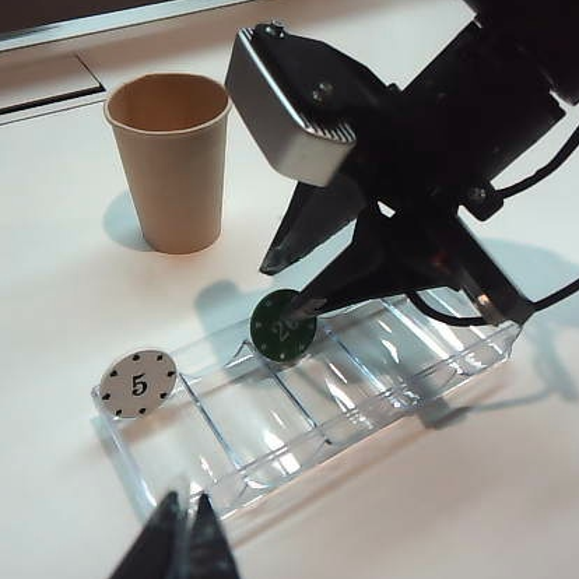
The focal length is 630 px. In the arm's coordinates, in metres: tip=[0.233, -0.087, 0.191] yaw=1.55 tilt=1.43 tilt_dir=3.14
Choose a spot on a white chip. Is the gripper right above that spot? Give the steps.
White chip: pixel (137, 385)
Where the gripper would land: below the image
Offset right in the image ≈ -0.055 m
Offset up in the image ≈ 0.151 m
Image right, in the arm's axes = (cos(yaw), sin(yaw)) = (cos(1.55), sin(1.55)) = (0.021, 1.000)
Image up, in the arm's axes = (-sin(yaw), cos(yaw)) = (-1.000, 0.021)
Move = offset right × image right + offset up × image up = -0.055 × (0.021, 1.000) + 0.151 × (-1.000, 0.021) = (-0.152, -0.052) m
Goal = tip + move = (0.233, -0.087) + (-0.152, -0.052) = (0.081, -0.139) m
Length of the move = √((-0.152)² + (-0.052)²) = 0.161 m
Lined up (within 0.02 m)? 0.161 ≥ 0.02, so no
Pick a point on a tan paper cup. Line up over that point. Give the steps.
Tan paper cup: pixel (168, 116)
Where the gripper would land: below the image
Offset right in the image ≈ -0.053 m
Offset up in the image ≈ 0.327 m
Image right, in the arm's axes = (cos(yaw), sin(yaw)) = (cos(1.55), sin(1.55)) = (0.021, 1.000)
Image up, in the arm's axes = (-sin(yaw), cos(yaw)) = (-1.000, 0.021)
Move = offset right × image right + offset up × image up = -0.053 × (0.021, 1.000) + 0.327 × (-1.000, 0.021) = (-0.328, -0.046) m
Goal = tip + move = (0.233, -0.087) + (-0.328, -0.046) = (-0.095, -0.133) m
Length of the move = √((-0.328)² + (-0.046)²) = 0.331 m
Lined up already (within 0.02 m)? 0.331 ≥ 0.02, so no
